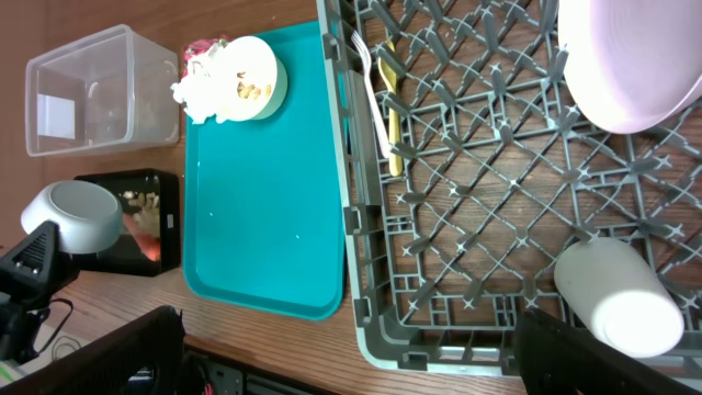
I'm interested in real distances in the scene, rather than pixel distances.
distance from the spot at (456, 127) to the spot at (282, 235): 11.2 in
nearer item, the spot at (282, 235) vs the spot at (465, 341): The spot at (465, 341)
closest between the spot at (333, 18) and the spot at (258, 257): The spot at (333, 18)
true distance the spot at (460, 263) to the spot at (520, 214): 3.4 in
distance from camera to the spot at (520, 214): 15.1 in
